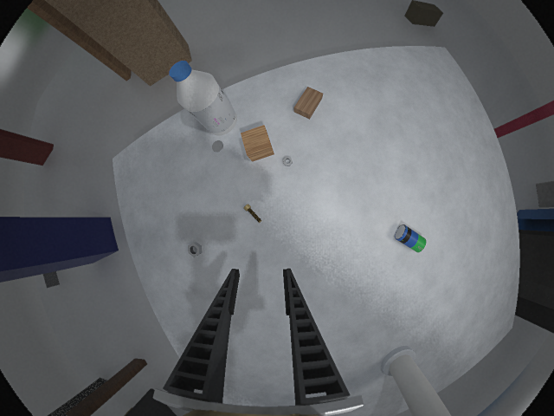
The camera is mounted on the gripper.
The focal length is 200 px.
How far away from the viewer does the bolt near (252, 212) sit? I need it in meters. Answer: That's 0.362 m.
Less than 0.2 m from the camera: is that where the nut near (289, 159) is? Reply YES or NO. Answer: NO
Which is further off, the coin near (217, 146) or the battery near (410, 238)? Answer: The coin is farther.
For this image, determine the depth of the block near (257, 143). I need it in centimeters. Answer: The camera is 32.9 cm from the block near (257, 143).
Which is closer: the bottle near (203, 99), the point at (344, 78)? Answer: Looks like the bottle near (203, 99).
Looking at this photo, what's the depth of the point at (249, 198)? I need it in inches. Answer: Depth: 14.7 in.
